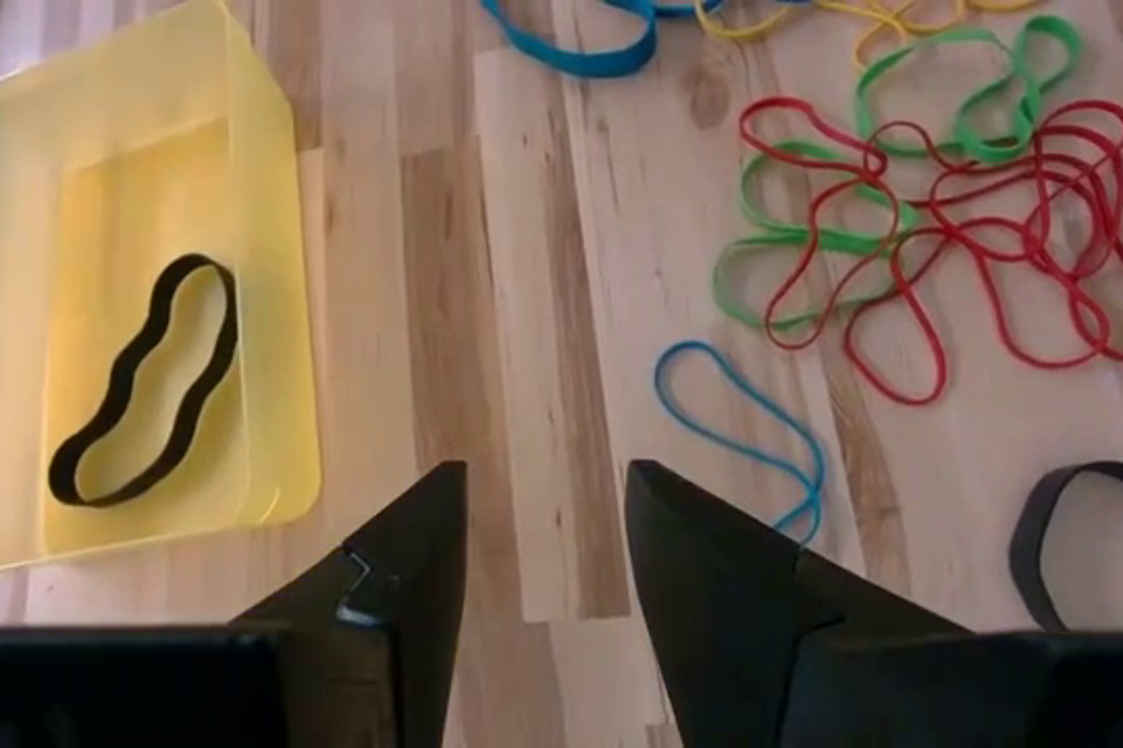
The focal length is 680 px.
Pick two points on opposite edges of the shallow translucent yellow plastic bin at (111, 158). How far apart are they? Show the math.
Actual size ≈ 25.7 cm
Opposite edges: (69, 54), (108, 547)
Size in pixels = sqrt((108 - 69)^2 + (547 - 54)^2) = 495 px
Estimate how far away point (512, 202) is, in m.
0.326
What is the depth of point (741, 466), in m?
0.271
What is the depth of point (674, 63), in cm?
31.8
